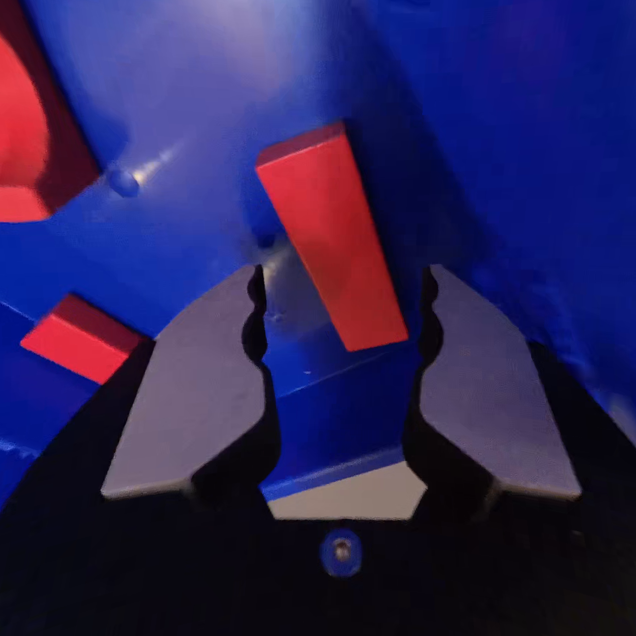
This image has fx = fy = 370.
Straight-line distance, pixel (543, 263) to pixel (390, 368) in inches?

Approx. 4.6 inches

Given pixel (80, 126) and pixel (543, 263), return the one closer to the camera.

Pixel (543, 263)

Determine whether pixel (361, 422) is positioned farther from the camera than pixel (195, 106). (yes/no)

Yes

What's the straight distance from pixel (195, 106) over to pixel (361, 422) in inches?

Approx. 5.6 inches

